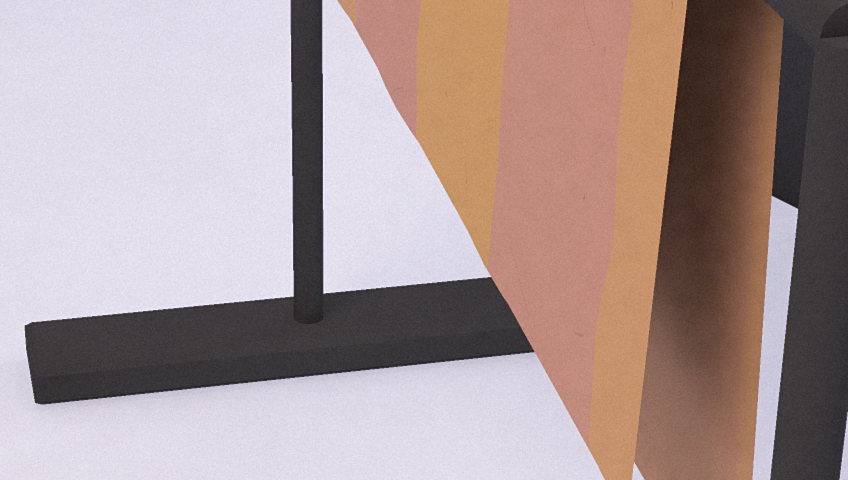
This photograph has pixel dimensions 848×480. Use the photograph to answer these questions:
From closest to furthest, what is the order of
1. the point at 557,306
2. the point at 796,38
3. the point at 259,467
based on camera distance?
the point at 557,306 → the point at 259,467 → the point at 796,38

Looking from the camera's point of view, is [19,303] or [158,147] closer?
[19,303]

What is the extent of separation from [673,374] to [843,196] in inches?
4.03

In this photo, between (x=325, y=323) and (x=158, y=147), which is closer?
(x=325, y=323)

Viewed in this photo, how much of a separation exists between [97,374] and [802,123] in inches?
9.87

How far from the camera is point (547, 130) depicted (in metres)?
0.354

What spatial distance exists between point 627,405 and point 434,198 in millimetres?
425

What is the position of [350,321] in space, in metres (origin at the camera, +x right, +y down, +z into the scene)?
(-0.021, 0.023, 0.646)

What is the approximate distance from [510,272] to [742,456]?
0.211 ft

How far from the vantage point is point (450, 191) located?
16.44 inches

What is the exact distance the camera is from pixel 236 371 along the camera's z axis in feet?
2.076

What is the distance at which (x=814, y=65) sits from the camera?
0.846 feet

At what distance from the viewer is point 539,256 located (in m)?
0.362

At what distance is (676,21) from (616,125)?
0.030 meters

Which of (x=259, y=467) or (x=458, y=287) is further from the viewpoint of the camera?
(x=458, y=287)

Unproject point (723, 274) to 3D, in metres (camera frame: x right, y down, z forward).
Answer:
(0.044, 0.005, 0.330)

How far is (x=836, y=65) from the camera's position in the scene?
254 mm

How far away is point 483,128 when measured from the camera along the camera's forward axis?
39.1cm

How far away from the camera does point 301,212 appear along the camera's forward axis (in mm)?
628

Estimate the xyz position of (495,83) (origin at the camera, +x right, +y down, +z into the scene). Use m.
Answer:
(0.012, -0.027, 0.382)

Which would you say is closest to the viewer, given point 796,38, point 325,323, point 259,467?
point 259,467

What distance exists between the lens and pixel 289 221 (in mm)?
728

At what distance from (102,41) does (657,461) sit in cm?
52.7
